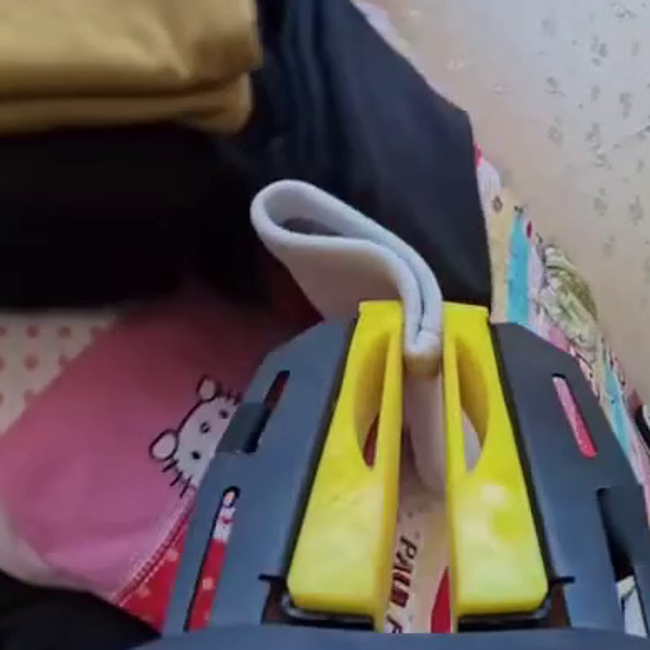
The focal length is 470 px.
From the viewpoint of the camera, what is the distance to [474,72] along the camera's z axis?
1.42 meters

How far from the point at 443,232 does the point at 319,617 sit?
0.30m

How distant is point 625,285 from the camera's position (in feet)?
4.94

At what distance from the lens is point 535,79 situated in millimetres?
1351

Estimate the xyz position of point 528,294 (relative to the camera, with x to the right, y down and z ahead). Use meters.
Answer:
(0.520, -0.080, 1.140)

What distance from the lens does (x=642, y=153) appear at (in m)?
1.30

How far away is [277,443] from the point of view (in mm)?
86

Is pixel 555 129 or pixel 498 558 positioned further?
pixel 555 129

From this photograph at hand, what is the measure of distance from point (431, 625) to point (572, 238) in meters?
1.52

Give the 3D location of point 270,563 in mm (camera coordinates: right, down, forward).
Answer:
(-10, 36, 68)

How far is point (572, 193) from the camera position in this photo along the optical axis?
145.9 cm

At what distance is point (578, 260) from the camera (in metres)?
1.54

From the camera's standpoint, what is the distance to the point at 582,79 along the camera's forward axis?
1.28 meters

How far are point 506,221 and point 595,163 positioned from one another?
45.0 centimetres

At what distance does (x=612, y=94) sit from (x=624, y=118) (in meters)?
0.09

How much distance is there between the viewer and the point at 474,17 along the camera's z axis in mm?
1341

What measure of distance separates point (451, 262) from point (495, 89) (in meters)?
1.41

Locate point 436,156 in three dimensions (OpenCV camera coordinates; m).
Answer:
(0.088, -0.139, 0.366)

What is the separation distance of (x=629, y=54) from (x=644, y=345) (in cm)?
110.2
